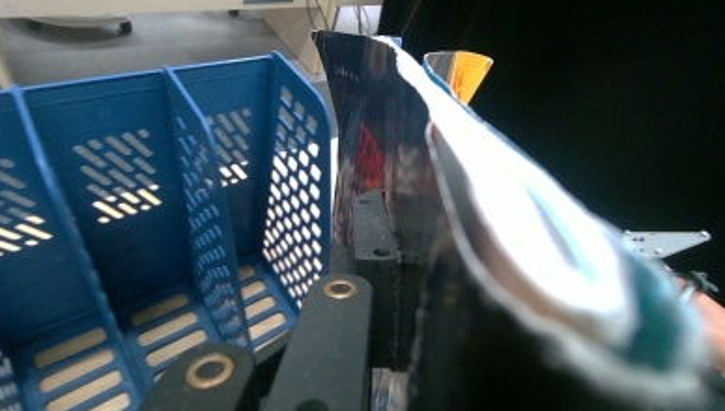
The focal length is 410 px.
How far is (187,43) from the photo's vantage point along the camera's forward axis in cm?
180.8

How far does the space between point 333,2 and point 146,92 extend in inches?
66.91

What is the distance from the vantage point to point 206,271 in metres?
0.376

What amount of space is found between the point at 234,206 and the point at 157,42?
1.722 metres

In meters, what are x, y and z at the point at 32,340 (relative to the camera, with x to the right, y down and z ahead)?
(-0.307, 0.126, 0.366)

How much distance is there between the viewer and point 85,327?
391mm

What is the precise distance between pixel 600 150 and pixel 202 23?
1.833 m

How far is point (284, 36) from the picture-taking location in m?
2.016

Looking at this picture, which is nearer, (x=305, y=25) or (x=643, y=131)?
(x=643, y=131)

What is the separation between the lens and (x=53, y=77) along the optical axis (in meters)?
1.439

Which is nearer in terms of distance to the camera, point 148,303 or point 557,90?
point 148,303

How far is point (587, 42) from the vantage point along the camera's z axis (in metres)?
1.247

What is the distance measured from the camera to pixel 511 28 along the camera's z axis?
1546 millimetres

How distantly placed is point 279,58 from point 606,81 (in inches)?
47.80

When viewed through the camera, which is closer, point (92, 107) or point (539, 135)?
point (92, 107)

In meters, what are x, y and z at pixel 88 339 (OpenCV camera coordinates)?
(-0.270, 0.132, 0.390)

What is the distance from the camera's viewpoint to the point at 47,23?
5.314 feet

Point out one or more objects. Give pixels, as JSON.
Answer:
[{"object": "magazine", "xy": [490, 249]}]
